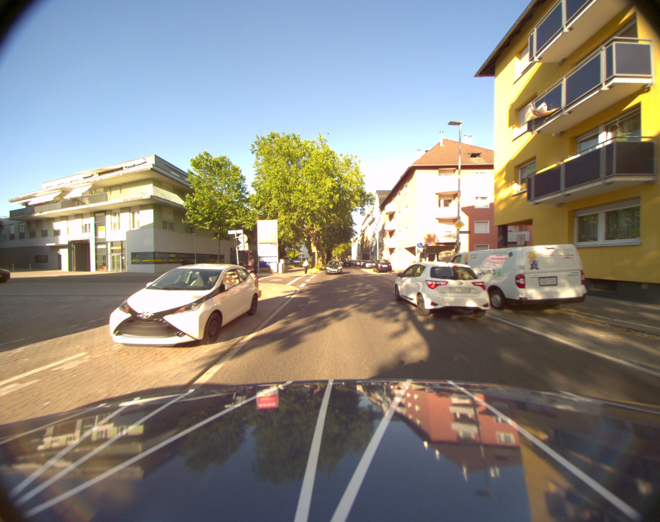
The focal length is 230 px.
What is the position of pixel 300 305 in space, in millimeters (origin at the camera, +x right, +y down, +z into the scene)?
(-1191, 1598, 8808)

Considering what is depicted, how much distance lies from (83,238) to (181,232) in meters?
13.9

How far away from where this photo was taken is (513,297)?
6.45m

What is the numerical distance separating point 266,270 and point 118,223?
1974 cm

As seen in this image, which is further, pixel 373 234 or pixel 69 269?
pixel 373 234

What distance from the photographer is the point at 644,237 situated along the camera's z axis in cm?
681

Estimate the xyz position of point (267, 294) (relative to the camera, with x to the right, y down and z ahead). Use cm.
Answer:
(-320, 154, 1158)

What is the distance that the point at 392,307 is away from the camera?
26.4 feet

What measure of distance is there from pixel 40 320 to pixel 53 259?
1758 inches

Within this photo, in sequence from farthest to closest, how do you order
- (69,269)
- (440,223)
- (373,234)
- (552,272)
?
(373,234) → (69,269) → (440,223) → (552,272)

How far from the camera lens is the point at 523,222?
1138 centimetres

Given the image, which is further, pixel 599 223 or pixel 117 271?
pixel 117 271

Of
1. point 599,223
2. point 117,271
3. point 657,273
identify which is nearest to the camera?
point 657,273

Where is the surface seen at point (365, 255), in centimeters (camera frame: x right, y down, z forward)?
(1163, -288, 7930)

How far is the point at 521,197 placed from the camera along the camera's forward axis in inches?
444

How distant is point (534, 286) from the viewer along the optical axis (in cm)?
616

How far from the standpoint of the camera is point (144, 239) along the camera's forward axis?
88.5 ft

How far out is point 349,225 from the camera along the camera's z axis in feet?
232

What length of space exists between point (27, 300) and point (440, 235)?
29.5 metres

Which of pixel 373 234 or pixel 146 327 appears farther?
pixel 373 234

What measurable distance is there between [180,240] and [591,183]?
3678cm

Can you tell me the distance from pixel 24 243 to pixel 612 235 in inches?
2678

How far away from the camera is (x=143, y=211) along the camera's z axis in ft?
88.1
